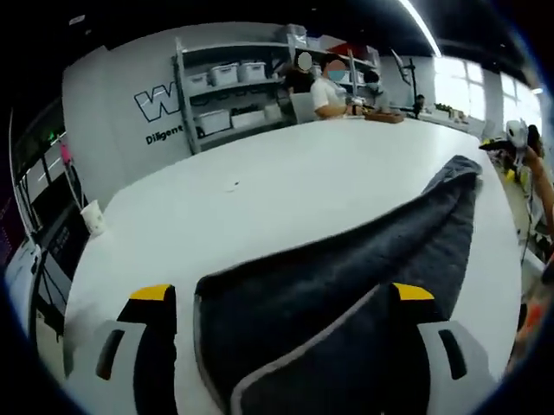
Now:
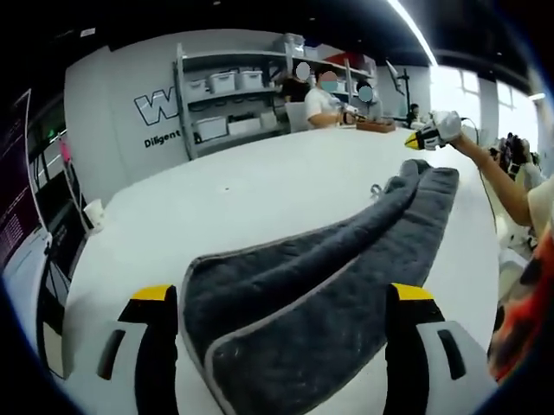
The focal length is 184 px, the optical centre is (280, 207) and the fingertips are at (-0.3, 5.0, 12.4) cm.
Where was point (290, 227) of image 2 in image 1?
[307, 232]
